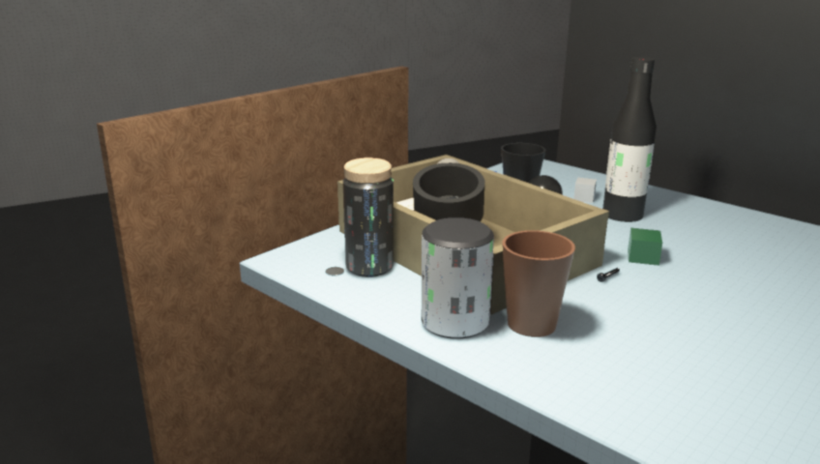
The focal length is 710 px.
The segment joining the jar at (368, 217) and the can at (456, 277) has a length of 16.9 centimeters.
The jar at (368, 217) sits 83.5 centimeters from the camera.
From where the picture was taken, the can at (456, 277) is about 71.1 centimeters away.
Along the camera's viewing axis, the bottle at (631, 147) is 99.9 centimeters out.
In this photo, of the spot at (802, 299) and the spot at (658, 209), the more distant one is the spot at (658, 209).
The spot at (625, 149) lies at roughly 100.4 centimeters from the camera.
